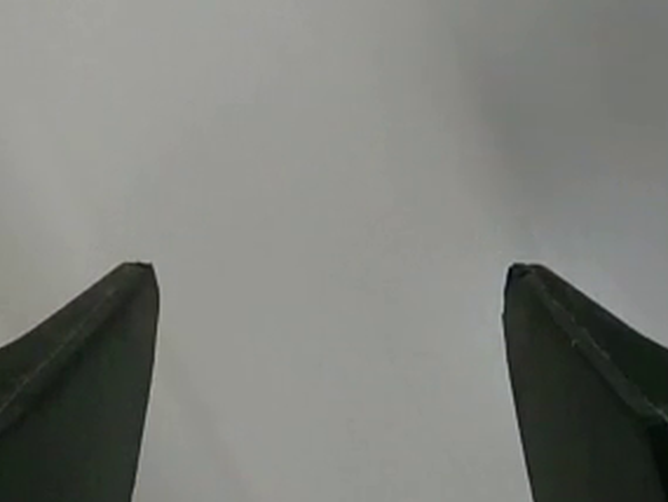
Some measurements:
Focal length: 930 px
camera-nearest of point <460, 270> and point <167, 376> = point <460, 270>
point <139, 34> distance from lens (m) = 0.376
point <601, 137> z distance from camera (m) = 0.286
